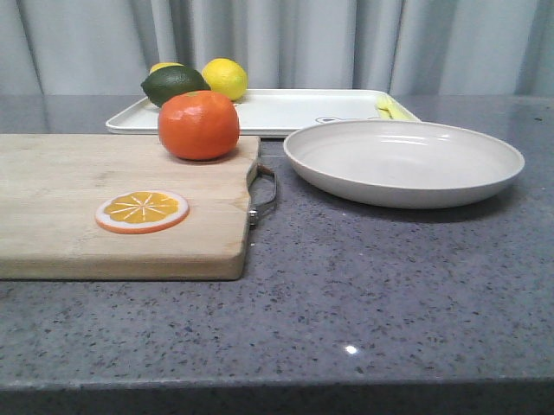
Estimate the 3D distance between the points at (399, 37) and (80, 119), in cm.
59.0
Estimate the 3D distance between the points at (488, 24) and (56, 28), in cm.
75.5
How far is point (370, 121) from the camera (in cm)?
45.9
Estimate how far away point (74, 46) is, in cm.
73.8
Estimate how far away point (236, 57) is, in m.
0.833
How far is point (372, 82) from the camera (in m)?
0.751
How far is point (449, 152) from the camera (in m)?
0.421
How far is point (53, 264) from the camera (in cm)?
23.1
